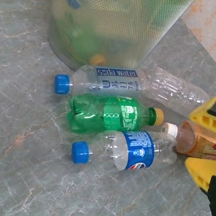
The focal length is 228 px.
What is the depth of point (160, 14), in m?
0.325
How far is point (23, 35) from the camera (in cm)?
44.3
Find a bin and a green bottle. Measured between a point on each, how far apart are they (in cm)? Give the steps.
Bin: at (112, 15), depth ~ 32.4 cm
Green bottle: at (107, 114), depth ~ 33.5 cm
Gap across the image ~ 14.1 cm
Depth gap = 33.5 - 32.4 = 1.1 cm
Straight-line distance = sqrt(gap across the image**2 + depth gap**2) = sqrt(14.1**2 + 1.1**2) = 14.1 cm
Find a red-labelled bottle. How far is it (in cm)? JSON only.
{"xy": [211, 146], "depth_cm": 37.0}
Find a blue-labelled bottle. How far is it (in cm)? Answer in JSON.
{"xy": [133, 150], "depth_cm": 31.3}
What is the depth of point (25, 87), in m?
0.380
